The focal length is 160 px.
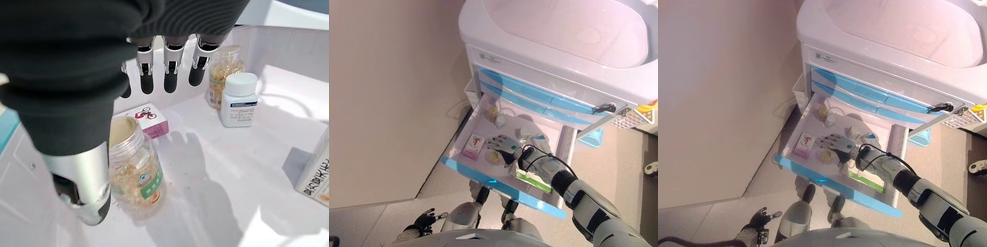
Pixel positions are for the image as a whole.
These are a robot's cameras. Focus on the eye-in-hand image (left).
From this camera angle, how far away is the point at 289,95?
25.6 cm

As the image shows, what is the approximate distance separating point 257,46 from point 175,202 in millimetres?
298

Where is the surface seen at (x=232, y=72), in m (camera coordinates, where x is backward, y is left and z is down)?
(-0.238, -0.106, -0.081)

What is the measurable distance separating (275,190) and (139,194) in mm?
134

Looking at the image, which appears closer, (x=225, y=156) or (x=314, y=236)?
(x=314, y=236)

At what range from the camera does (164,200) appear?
0.169m

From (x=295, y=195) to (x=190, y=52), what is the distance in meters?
0.244

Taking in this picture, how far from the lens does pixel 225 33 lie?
0.084 metres

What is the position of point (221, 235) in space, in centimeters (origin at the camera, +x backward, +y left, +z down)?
(-13.8, -5.1, 9.5)

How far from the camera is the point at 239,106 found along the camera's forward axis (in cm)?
21.7

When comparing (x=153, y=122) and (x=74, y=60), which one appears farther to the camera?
(x=153, y=122)

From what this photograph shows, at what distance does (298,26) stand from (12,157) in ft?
1.036

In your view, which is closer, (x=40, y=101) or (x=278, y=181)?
(x=40, y=101)

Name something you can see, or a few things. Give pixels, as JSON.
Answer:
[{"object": "clear capsule jar", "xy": [136, 177]}]

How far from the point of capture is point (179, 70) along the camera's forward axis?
0.283 m

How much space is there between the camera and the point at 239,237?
133mm

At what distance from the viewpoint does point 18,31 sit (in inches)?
1.37

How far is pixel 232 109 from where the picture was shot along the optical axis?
0.729 feet
